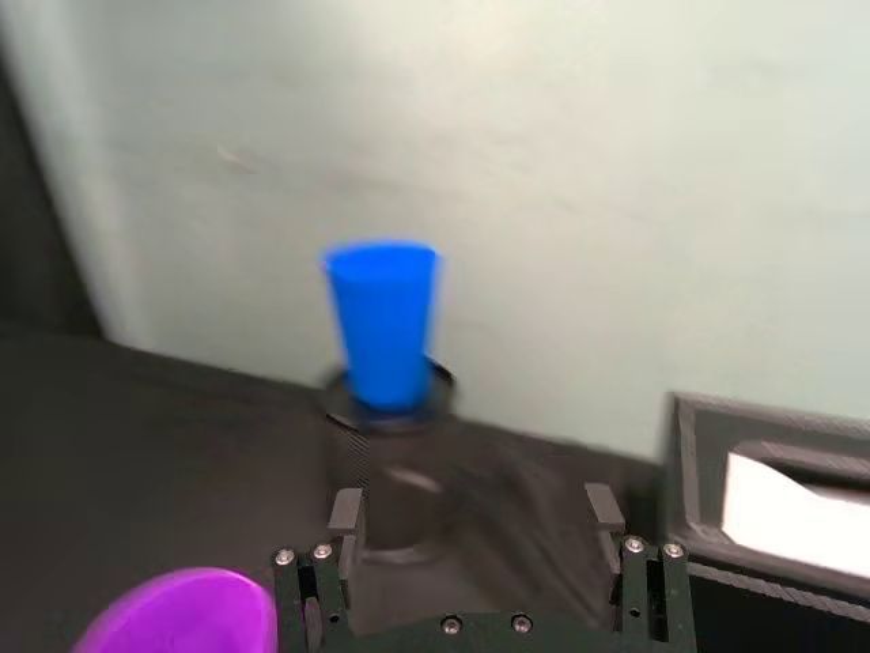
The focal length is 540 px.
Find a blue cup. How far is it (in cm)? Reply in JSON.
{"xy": [378, 346], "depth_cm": 28.7}
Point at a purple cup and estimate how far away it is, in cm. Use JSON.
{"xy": [188, 611], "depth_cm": 21.5}
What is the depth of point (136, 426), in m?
0.46
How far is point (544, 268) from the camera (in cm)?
69.5
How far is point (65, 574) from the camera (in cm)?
31.5
